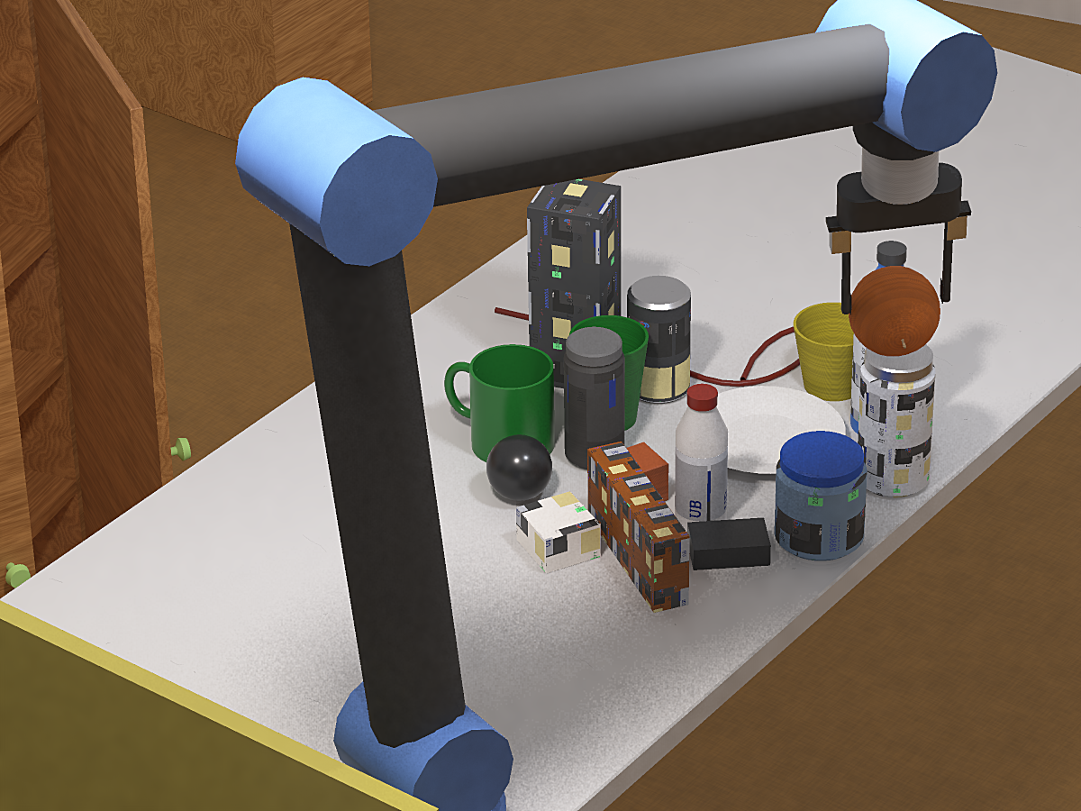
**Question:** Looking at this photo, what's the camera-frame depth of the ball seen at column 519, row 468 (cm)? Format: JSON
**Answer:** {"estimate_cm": 357}

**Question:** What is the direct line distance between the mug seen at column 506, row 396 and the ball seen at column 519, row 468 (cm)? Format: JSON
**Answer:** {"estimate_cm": 9}

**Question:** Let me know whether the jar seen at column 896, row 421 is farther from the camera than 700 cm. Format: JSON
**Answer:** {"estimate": false}

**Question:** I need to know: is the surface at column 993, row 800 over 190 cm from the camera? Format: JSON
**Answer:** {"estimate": true}

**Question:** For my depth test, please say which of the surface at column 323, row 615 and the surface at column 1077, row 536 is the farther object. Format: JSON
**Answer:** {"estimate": "surface at column 1077, row 536"}

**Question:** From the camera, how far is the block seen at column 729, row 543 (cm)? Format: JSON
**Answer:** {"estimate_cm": 351}

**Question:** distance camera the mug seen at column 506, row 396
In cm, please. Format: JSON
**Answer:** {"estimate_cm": 362}

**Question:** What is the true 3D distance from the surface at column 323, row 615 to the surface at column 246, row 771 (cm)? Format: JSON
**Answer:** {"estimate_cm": 38}

